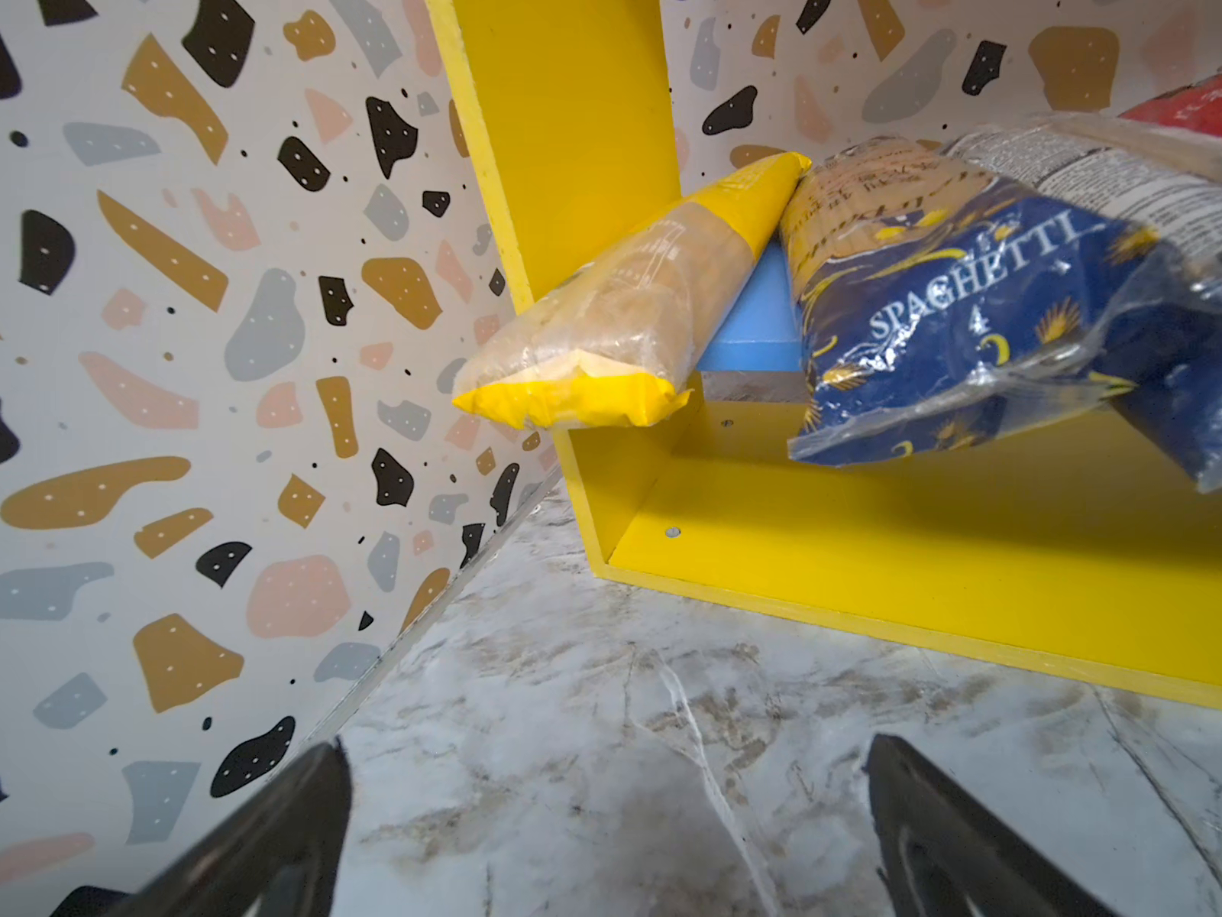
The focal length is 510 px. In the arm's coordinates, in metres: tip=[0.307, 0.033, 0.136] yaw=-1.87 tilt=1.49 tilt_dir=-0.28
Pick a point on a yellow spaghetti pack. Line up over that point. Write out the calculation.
Yellow spaghetti pack: at (593, 361)
Going straight down, the gripper lands: below the image
Offset right in the image ≈ 0.003 m
Offset up in the image ≈ 0.098 m
Image right, in the arm's axes = (cos(yaw), sin(yaw)) = (cos(-1.87), sin(-1.87)) = (-0.295, -0.956)
Image up, in the arm's axes = (-sin(yaw), cos(yaw)) = (0.956, -0.295)
Move = offset right × image right + offset up × image up = 0.003 × (-0.295, -0.956) + 0.098 × (0.956, -0.295) = (0.093, -0.032) m
Target = tip + move = (0.307, 0.033) + (0.093, -0.032) = (0.400, 0.001) m
Distance to move = √(0.093² + (-0.032)²) = 0.098 m
Lined up already (within 0.02 m)? 0.098 ≥ 0.02, so no
